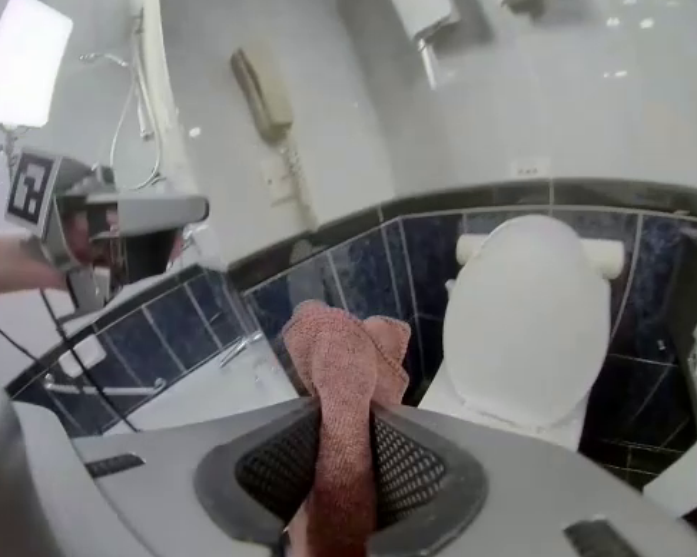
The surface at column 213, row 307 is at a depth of 101.6 cm.
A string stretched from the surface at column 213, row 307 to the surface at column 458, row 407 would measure 114.3 cm.
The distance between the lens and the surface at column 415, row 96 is 50.4 cm.
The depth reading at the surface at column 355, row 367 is 9.7 cm.
